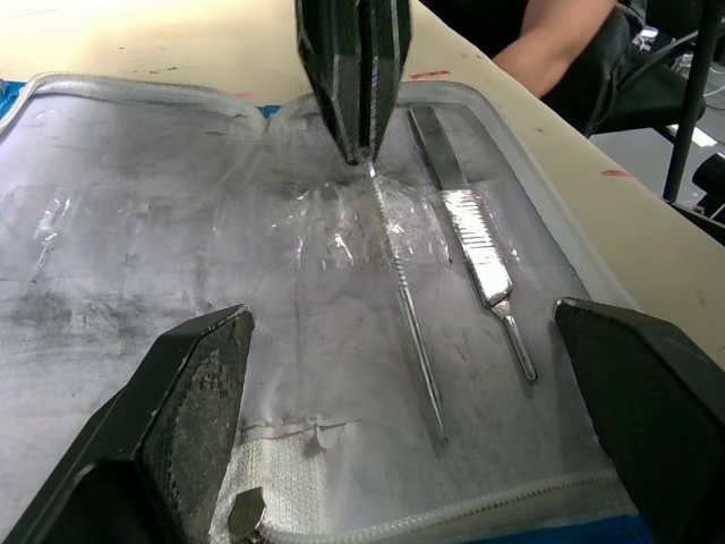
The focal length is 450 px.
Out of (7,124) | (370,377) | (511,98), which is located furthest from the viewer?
(511,98)

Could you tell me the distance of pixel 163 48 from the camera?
0.220 m

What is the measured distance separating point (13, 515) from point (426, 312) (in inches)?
3.24

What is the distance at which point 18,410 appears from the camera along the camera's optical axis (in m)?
0.080

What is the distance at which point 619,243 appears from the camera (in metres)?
0.126

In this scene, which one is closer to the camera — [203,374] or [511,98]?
[203,374]

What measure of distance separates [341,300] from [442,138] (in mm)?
79

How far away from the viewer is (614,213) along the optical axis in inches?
5.34

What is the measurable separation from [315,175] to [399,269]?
0.045 metres

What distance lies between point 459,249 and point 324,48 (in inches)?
2.61

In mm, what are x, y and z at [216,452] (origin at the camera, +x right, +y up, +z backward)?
(-24, -30, -72)

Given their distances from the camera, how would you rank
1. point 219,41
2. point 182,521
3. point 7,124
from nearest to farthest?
point 182,521 → point 7,124 → point 219,41

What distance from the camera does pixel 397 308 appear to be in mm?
103

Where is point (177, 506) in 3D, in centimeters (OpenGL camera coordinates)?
(-2.5, -3.2, -5.9)

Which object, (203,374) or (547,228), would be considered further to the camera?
(547,228)

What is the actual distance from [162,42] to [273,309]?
194 mm

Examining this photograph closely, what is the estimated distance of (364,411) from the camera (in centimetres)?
8.6

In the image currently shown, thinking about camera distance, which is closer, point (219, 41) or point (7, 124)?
point (7, 124)

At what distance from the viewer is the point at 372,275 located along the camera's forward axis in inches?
4.31

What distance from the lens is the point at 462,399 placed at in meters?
0.088

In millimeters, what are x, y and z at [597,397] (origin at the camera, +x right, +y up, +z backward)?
(44, -24, -83)

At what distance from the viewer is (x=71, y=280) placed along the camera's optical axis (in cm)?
10.2

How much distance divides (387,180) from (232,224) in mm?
48
